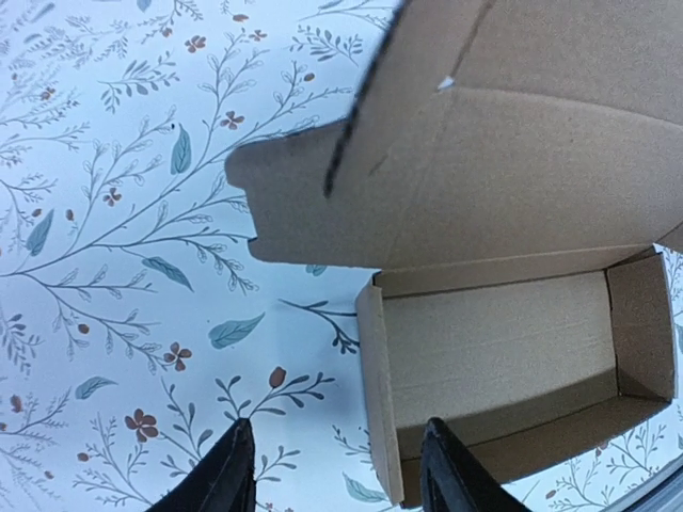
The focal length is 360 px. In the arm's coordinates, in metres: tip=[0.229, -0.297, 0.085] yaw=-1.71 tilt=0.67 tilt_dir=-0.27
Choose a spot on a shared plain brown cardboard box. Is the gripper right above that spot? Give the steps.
Shared plain brown cardboard box: pixel (508, 196)
Spot straight below the gripper: (321, 392)
Error right in the image: about 0.047 m
Error up in the image: about 0.067 m
Image right, in the arm's axes = (cos(yaw), sin(yaw)) = (cos(-1.71), sin(-1.71)) = (-0.139, -0.990)
Image up, in the arm's axes = (-sin(yaw), cos(yaw)) = (0.990, -0.139)
Move = error right * image right + error up * image up = 0.047 * (-0.139, -0.990) + 0.067 * (0.990, -0.139) = (0.060, -0.056) m
New position = tip + move = (0.229, -0.297) + (0.060, -0.056) = (0.289, -0.353) m
Length of the move = sqrt(0.060^2 + (-0.056)^2) = 0.082 m
Lined up (within 0.02 m)? 0.082 >= 0.02, so no
